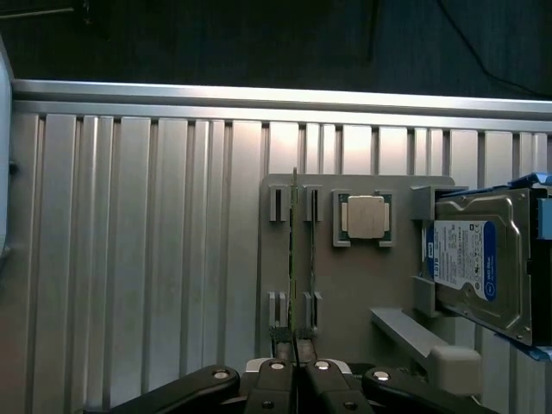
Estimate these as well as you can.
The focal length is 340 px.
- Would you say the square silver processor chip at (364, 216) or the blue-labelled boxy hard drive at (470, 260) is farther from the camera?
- The square silver processor chip.
